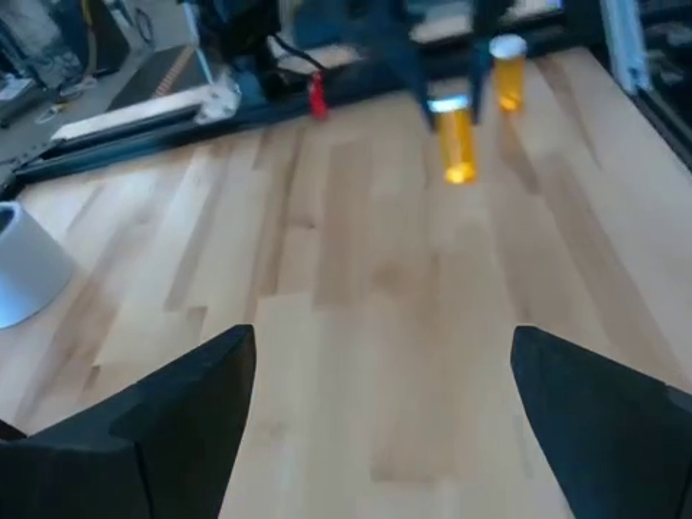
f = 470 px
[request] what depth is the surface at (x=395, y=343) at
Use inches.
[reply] 11.5 inches
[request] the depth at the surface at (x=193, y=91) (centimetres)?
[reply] 65.3 centimetres
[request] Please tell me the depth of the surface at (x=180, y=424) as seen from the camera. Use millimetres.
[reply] 69 millimetres
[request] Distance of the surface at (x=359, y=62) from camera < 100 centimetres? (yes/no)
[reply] Yes
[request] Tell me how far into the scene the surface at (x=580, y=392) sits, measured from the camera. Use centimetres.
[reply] 8.0 centimetres
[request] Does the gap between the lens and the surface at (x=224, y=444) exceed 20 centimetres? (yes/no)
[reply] No
